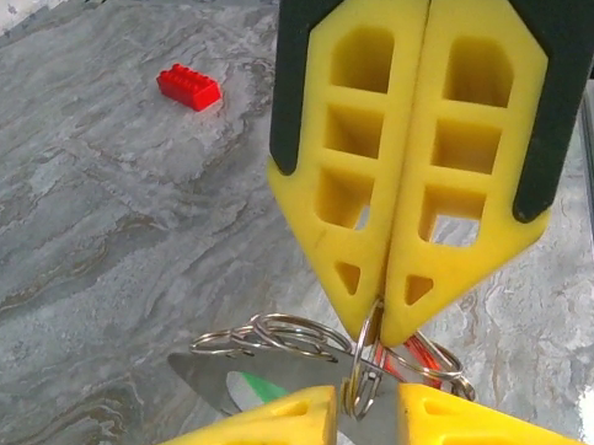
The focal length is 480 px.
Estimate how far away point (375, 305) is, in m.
0.09
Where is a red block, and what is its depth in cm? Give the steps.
Pixel: (188, 85)
Opposite edges: (160, 73), (217, 101)
Size in the image = sqrt((217 - 160)**2 + (101 - 73)**2) = 64 px
Physical size ~ 6.9 cm
Distance from the camera = focal length * physical size / size in the image = 480 * 6.9 / 64 = 51.8 cm
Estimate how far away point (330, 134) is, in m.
0.09
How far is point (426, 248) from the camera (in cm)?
8.6
